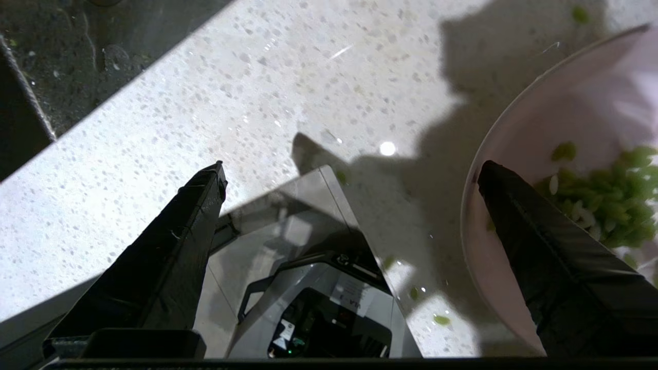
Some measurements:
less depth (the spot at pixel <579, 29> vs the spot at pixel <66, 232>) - the spot at pixel <579, 29>
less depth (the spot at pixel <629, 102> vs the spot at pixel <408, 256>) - the spot at pixel <629, 102>
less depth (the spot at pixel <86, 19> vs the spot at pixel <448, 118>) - the spot at pixel <448, 118>
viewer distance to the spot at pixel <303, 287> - 98.1 cm
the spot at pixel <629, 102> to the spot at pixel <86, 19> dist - 58.9 cm
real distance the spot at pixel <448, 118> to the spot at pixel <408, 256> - 6.9 cm
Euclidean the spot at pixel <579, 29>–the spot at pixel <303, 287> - 94.3 cm
